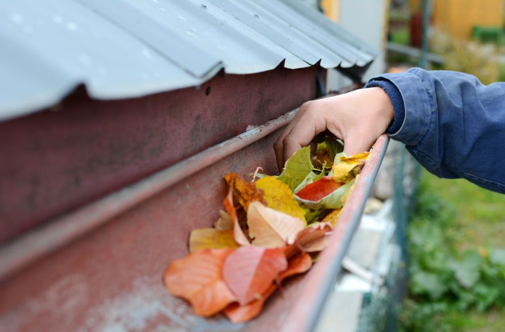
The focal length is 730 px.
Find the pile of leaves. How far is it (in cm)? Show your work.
Position in the image: (265, 233)
Endpoints: (191, 303), (366, 153)
Span in the image = √((366 − 191)² + (303 − 153)²) = 230 px
True span ≈ 19.3 cm
Distance from the camera = focal length × true span ÷ span in the image = 730 × 19.3 ÷ 230 = 61.3 cm
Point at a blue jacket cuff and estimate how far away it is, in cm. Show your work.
Position in the image: (409, 106)
Endpoints: (398, 74), (417, 143)
Span in the image = √((417 − 398)² + (143 − 74)²) = 72 px
True span ≈ 8.4 cm
Distance from the camera = focal length × true span ÷ span in the image = 730 × 8.4 ÷ 72 = 85.2 cm
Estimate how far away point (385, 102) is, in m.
0.847
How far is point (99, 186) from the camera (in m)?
0.543
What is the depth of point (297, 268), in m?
0.580
